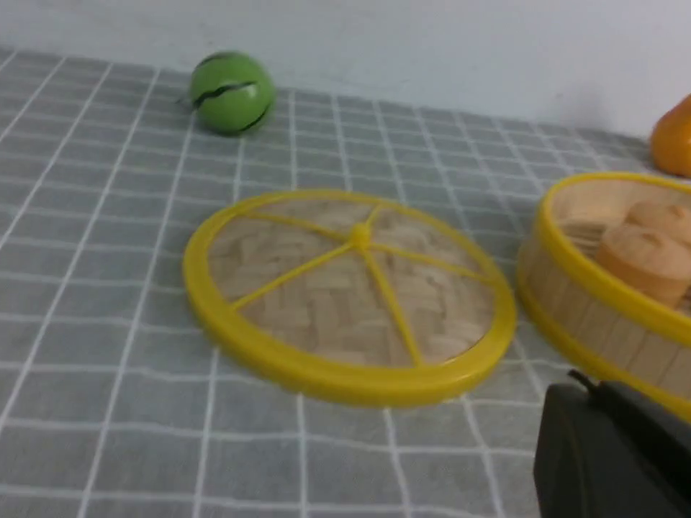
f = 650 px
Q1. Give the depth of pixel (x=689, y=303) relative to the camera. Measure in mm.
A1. 449 millimeters

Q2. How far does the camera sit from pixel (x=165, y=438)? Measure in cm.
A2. 31.4 centimeters

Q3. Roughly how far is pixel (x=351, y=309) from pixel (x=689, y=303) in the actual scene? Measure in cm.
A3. 23.9 centimeters

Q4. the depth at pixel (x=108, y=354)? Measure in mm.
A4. 354 millimeters

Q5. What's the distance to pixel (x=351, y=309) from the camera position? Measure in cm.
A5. 38.4 centimeters

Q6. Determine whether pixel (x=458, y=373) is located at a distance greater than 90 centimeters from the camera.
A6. no

